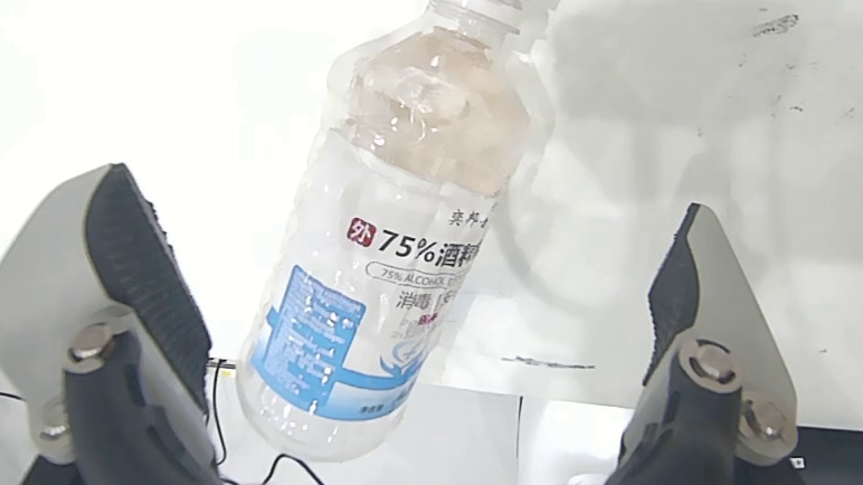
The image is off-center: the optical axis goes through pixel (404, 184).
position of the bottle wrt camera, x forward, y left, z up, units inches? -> (5.8, -0.1, 0.4)
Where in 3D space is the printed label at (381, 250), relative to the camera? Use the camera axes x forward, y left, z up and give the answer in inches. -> (5.8, 0.4, -0.7)
